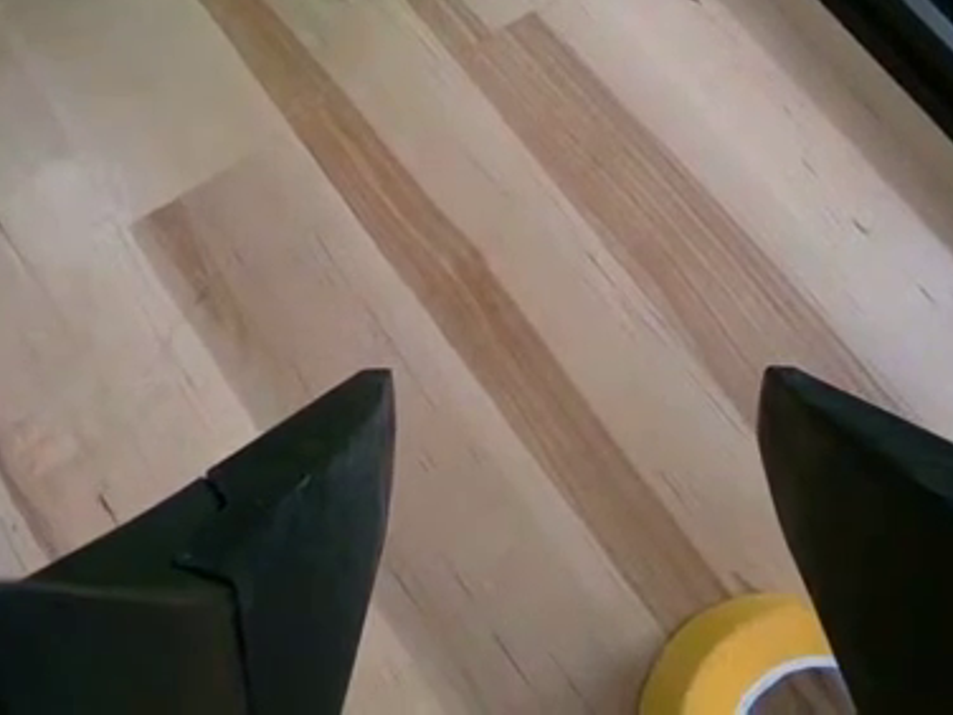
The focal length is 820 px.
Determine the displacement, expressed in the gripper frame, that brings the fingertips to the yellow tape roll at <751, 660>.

right 3.4 cm, then down 6.8 cm, then forward 2.0 cm

